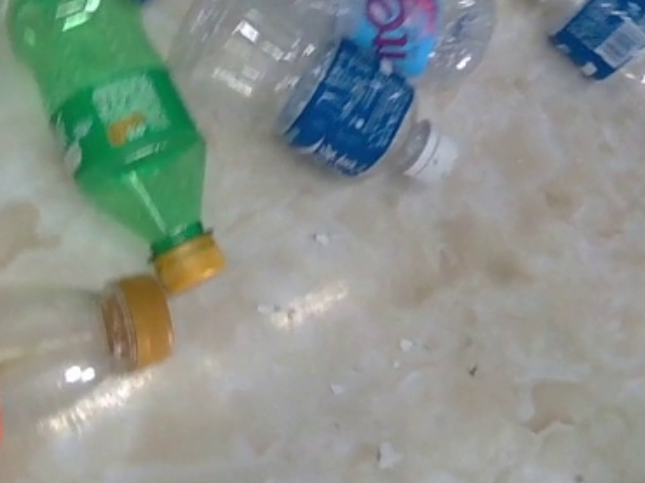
Query: If things can only be pushed leftward in the camera's view, which of the green bottle seen at (114, 114) or the blue-labelled bottle seen at (356, 114) should be pushed to widen the gap between them?
Result: The green bottle
Query: From the camera's view, would pushing the blue-labelled bottle seen at (356, 114) on its left side make it slide toward the green bottle seen at (114, 114)?
Result: No
